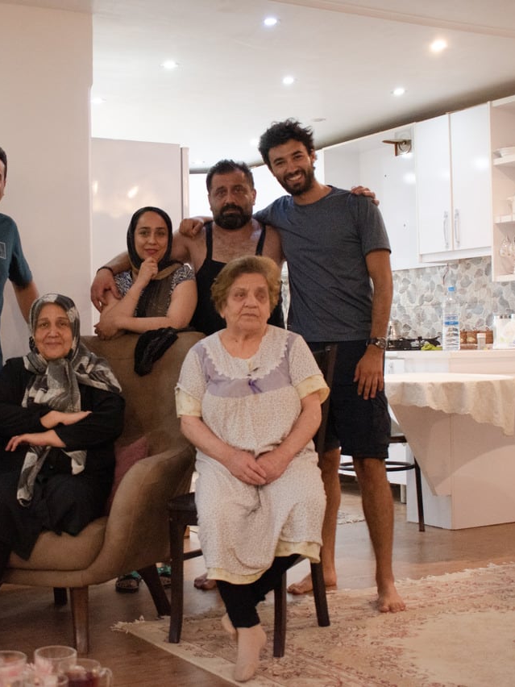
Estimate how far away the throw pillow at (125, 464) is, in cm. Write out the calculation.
Edges: (149, 445), (108, 502)
Real size ≈ 23.8 cm
Size in the image = √((149 − 108)² + (502 − 445)²) = 70 px
Focal length ≈ 900 px
Distance = focal length × real size ÷ size in the image = 900 × 23.8 ÷ 70 = 306.0 cm
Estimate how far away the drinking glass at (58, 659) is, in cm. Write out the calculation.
Edges: (33, 659), (77, 659)
Real size ≈ 7.5 cm
Size in the image = 77 − 33 = 44 px
Distance = focal length × real size ÷ size in the image = 900 × 7.5 ÷ 44 = 153.4 cm
